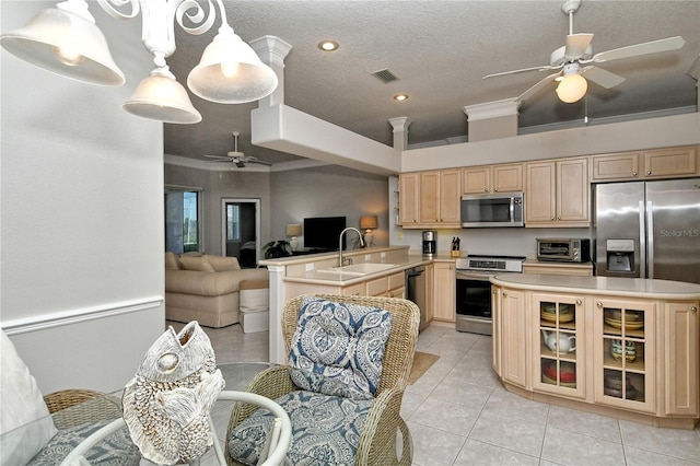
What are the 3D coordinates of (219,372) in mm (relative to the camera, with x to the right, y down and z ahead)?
(-357, 381, 949)

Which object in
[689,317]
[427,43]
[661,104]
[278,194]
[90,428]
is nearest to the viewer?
[90,428]

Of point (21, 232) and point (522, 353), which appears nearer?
point (21, 232)

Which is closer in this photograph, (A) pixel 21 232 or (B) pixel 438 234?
(A) pixel 21 232

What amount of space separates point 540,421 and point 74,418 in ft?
8.58

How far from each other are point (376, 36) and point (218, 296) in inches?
145

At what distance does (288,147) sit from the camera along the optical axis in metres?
3.28

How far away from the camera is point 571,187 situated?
13.7 feet

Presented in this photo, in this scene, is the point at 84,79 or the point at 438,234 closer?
the point at 84,79

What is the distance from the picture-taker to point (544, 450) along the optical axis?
2.04 meters

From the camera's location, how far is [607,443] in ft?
6.84

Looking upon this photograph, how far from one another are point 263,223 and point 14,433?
25.5 feet

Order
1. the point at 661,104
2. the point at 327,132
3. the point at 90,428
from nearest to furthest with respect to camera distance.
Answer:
the point at 90,428 → the point at 327,132 → the point at 661,104

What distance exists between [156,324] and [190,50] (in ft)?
7.60

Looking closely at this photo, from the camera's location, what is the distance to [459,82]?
148 inches

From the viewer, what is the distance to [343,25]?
269 cm

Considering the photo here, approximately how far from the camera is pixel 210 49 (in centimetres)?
137

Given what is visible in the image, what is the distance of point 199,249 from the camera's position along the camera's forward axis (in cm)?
807

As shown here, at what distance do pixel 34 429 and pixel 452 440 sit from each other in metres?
2.06

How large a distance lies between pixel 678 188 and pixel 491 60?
2280mm

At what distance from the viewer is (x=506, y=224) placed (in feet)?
14.9

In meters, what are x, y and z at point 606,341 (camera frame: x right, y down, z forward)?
(1.75, 0.74, 2.38)

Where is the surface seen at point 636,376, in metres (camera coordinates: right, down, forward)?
(1.88, 0.95, 2.29)
